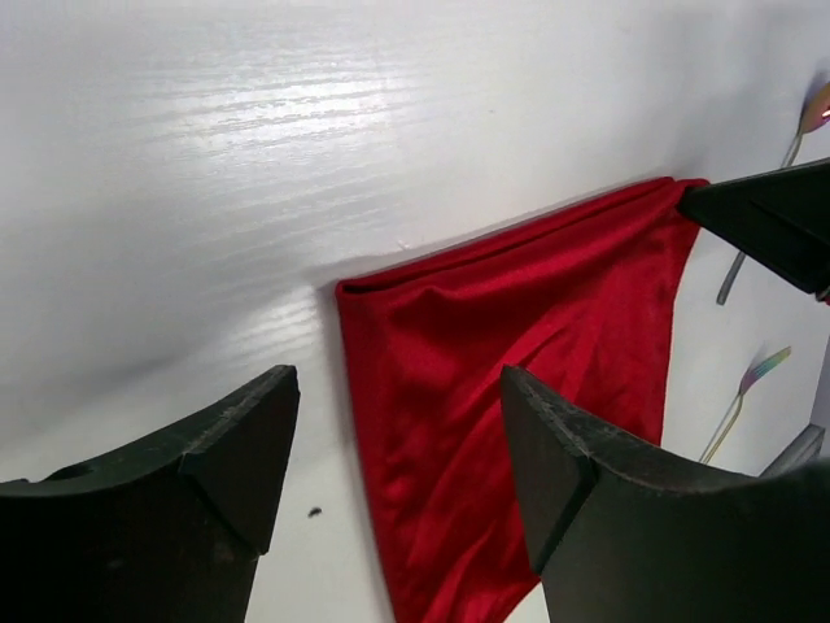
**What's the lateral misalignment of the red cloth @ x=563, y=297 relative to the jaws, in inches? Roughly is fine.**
right by 3 in

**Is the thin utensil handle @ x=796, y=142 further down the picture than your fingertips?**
no

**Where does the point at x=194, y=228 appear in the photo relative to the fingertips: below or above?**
above

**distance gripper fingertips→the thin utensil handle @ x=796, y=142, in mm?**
425 mm

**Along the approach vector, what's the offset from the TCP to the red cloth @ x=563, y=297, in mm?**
90 mm

